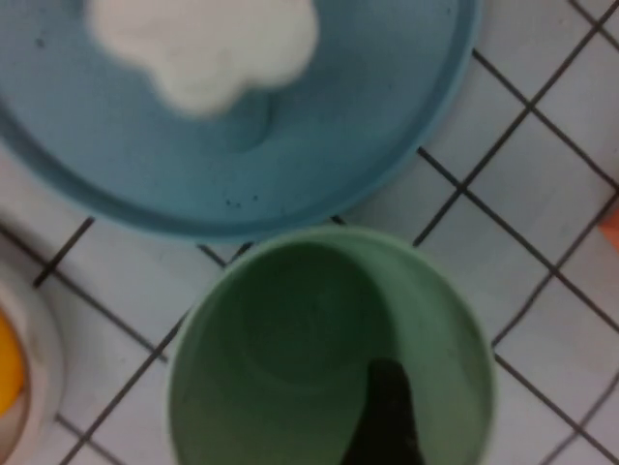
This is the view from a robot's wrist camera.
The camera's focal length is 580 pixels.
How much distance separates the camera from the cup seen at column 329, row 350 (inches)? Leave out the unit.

9.2

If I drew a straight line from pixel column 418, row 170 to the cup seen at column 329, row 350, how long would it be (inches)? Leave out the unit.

3.2

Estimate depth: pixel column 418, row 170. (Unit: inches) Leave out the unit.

9.3

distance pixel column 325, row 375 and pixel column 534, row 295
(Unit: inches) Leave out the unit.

3.6

